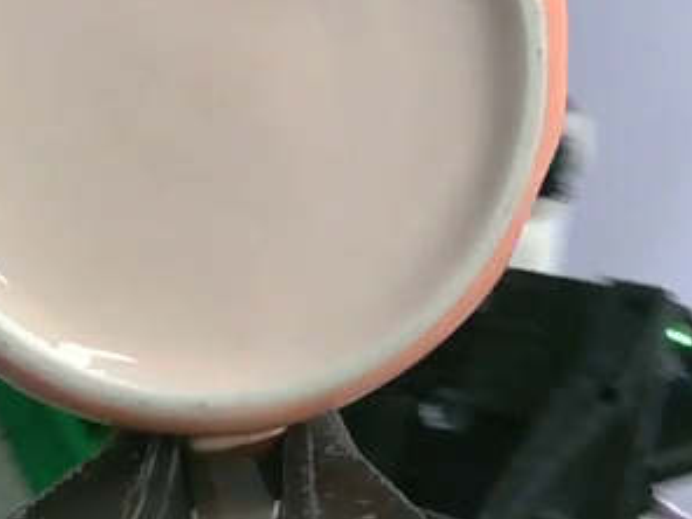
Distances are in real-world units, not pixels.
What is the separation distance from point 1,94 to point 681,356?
313 mm

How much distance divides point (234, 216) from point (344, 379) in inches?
0.87

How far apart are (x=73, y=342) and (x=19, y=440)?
1.744ft

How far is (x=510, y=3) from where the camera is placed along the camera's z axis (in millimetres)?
101

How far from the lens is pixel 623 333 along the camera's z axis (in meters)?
0.287

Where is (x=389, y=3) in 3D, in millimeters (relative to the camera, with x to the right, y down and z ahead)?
(5, -28, 100)

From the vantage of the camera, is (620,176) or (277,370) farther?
(620,176)

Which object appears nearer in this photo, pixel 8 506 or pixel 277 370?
pixel 277 370

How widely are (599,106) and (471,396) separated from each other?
0.543 m

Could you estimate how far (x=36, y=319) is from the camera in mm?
98

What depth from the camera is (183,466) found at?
10.3 centimetres

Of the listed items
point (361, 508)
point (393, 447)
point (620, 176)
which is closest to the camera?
point (361, 508)

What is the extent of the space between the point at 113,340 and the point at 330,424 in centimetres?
3.1

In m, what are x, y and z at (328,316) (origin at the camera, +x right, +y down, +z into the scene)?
(-0.002, 0.007, 0.104)

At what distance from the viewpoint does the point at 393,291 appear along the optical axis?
104 mm

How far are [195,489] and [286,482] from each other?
0.010 meters

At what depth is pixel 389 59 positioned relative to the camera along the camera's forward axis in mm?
101

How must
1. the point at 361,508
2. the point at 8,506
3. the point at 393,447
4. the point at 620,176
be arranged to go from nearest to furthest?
the point at 361,508, the point at 393,447, the point at 8,506, the point at 620,176

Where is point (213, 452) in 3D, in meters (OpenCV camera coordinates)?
(-0.016, 0.023, 0.107)

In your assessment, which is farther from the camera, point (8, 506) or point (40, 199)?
point (8, 506)

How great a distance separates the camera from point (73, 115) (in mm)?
96

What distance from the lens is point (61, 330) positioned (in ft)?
0.326

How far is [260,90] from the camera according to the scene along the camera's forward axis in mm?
99
